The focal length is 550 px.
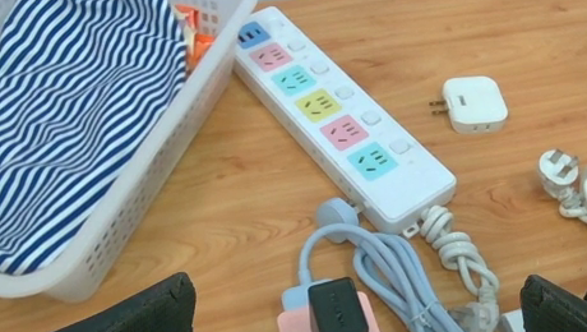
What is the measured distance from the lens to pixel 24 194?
0.45 metres

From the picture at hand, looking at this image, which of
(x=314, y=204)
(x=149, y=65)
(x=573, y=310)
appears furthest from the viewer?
(x=149, y=65)

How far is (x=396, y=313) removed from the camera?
0.42 m

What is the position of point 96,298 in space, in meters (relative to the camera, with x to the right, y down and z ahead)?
(-0.156, 0.106, 0.452)

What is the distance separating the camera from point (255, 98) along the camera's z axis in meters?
0.58

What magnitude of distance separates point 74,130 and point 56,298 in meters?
0.15

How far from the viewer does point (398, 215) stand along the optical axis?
449 millimetres

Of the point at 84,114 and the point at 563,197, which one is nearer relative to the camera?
the point at 563,197

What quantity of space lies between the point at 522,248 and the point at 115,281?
0.34 m

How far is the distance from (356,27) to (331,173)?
228mm

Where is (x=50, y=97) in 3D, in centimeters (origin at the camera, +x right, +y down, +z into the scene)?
(-21.7, -6.0, 53.0)

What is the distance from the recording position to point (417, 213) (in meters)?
0.46

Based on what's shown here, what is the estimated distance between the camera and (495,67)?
1.958 feet

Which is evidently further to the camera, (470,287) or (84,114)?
(84,114)

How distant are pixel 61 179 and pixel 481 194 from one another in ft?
1.16

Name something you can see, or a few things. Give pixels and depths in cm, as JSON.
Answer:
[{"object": "black plug", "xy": [338, 317], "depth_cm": 28.5}]

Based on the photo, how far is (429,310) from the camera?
1.284ft

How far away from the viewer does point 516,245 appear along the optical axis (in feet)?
1.49
